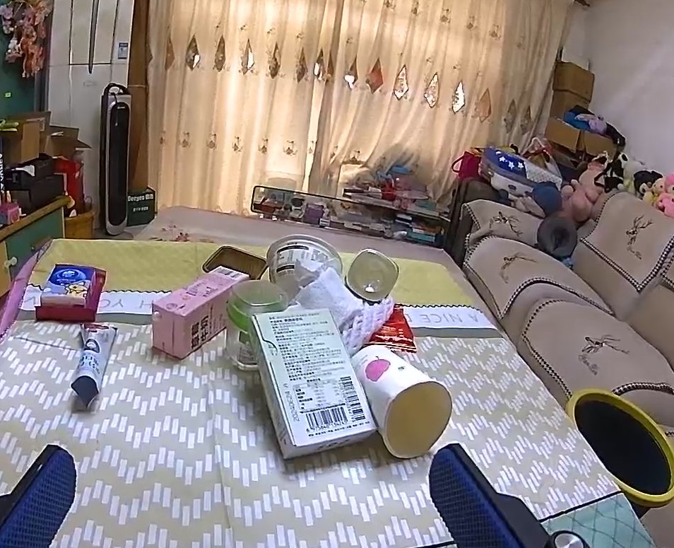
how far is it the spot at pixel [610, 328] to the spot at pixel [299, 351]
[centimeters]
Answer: 150.2
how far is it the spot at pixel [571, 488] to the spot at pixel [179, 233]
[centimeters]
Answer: 223.5
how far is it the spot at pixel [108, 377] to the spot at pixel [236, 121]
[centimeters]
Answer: 277.2
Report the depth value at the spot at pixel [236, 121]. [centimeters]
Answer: 282.3
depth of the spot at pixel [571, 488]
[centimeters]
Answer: 33.7
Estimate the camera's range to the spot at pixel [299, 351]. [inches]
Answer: 13.6
